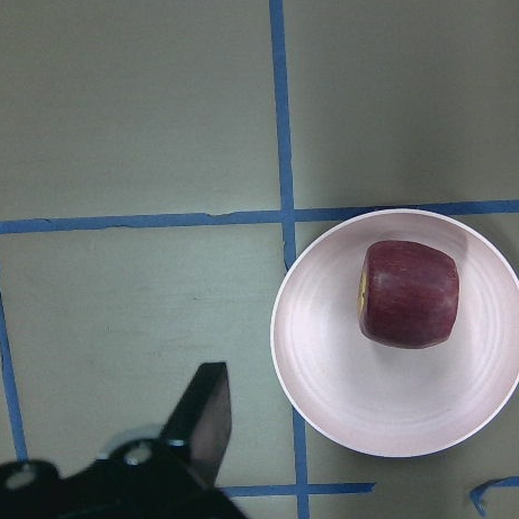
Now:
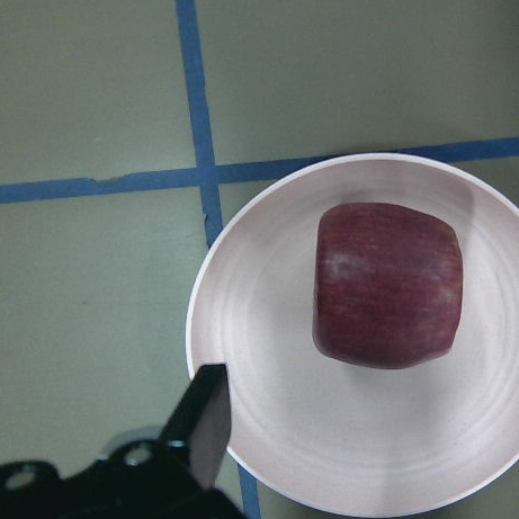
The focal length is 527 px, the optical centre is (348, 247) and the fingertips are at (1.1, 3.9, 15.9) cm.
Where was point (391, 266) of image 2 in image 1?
[414, 282]
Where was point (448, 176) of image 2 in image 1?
[451, 225]
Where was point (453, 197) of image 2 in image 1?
[454, 239]
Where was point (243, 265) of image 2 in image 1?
[309, 277]
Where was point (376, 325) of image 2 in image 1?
[404, 318]
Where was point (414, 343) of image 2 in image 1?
[427, 331]
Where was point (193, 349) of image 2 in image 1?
[275, 333]
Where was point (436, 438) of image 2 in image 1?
[435, 404]
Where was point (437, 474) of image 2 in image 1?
[435, 429]
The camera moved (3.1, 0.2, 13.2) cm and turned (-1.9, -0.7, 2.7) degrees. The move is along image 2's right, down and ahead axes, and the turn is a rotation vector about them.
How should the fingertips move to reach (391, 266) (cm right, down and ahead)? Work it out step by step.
Match in image 1: (414, 282)
Lens distortion: small
Without the rotation = (414, 282) rotated by (1.9, 0.7, -2.7) degrees = (422, 261)
Parallax in x = 422 − 391 = 31 px
Pixels from centre = 422 − 348 = 74 px
Depth = (focal length × move right − pixels from centre × move ahead) / parallax = (527 × 3.1 − 74 × 13.2) / 31 = (1633.7 − 976.8) / 31 = 656.9 / 31 = 21.2 cm
Right of the camera = (x − centre x) × depth / focal length = (391 − 348) × 21.2 / 527 = 1.7 cm
Down from the camera = (y − centre y) × depth / focal length = (266 − 247) × 21.2 / 527 = 0.8 cm
From the fingertips = (right, down, depth) − fingertips = (1.7, 0.8, 21.2) − (1.1, 3.9, 15.9) = (0.6, -3.1, 5.3) cm
Is that point where the fingertips would close? no
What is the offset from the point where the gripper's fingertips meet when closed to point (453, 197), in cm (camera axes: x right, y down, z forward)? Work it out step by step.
Match in image 1: (454, 239)
Lens distortion: small
Without the rotation = (454, 239) rotated by (1.9, 0.7, -2.7) degrees = (460, 216)
Parallax in y = 216 − 197 = 19 px
Pixels from centre = 216 − 247 = -31 px
Depth = (focal length × move down − pixels from centre × move ahead) / parallax = (527 × 0.2 − (-31) × 13.2) / 19 = (105.4 − (-409.2)) / 19 = 514.6 / 19 = 27.1 cm
Right of the camera = (x − centre x) × depth / focal length = (453 − 348) × 27.1 / 527 = 5.4 cm
Down from the camera = (y − centre y) × depth / focal length = (197 − 247) × 27.1 / 527 = -2.6 cm
From the fingertips = (right, down, depth) − fingertips = (5.4, -2.6, 27.1) − (1.1, 3.9, 15.9) = (4.3, -6.5, 11.2) cm
Is that point where the fingertips would close? no
